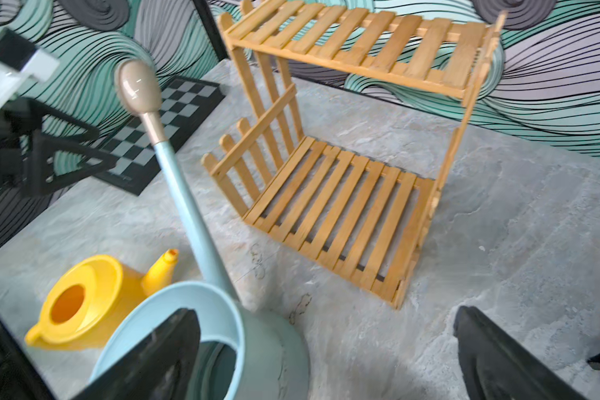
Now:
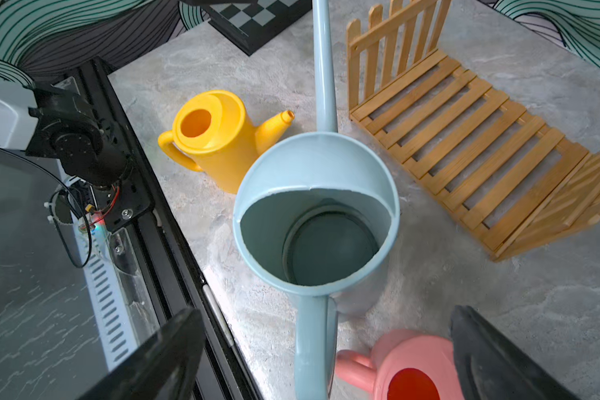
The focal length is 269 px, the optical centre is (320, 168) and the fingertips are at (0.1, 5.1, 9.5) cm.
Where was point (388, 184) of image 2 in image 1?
[236, 324]
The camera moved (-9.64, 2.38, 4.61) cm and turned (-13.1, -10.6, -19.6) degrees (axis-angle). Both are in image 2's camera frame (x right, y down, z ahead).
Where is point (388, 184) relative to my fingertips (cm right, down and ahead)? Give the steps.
In image 1: (236, 324)
Lens distortion: small
With the camera's turn undone = (236, 324) rotated by (13.1, 10.6, 19.6) degrees = (261, 222)
Disparity in x = 261 - 388 = -127 px
Pixels from centre = 261 - 320 = -59 px
Depth = (focal length · move right - pixels from centre · move ahead) / disparity = (269 · (-9.64) - (-59) · 4.61) / (-127) = (-2593.16 - (-271.99)) / (-127) = -2321.17 / (-127) = 18.3 cm
Right of the camera = (x - centre x) · depth / focal length = (388 - 320) · 18.3 / 269 = 4.6 cm
Down from the camera = (y - centre y) · depth / focal length = (184 - 168) · 18.3 / 269 = 1.1 cm
Offset = (right, down, depth) - fingertips = (4.6, 1.1, 18.3) - (0.1, 5.1, 9.5) = (4.5, -4.0, 8.8) cm
Between the fingers? no
